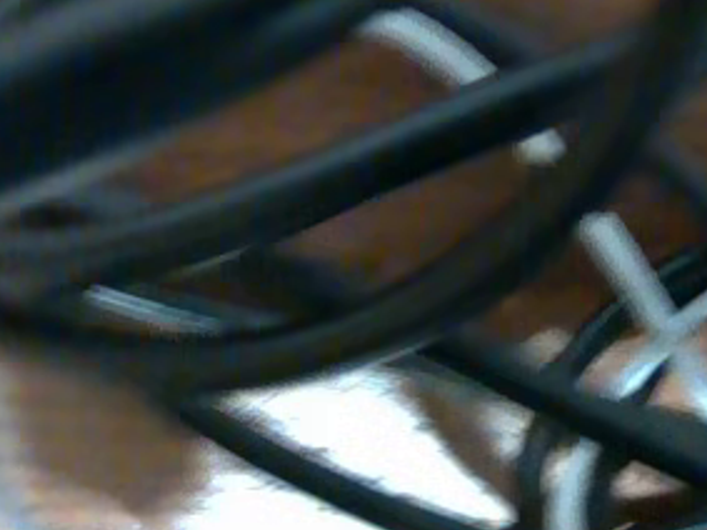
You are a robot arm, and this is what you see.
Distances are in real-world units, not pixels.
Q: distance between pixel 638,283 and pixel 510,511? 3.9 cm
Please tell me the depth of pixel 418,216 as seen from the camera. 10.6 cm
Camera distance of pixel 510,511? 11.4 cm
Could you estimate how far pixel 488,483 is from the camera? 11.4 cm
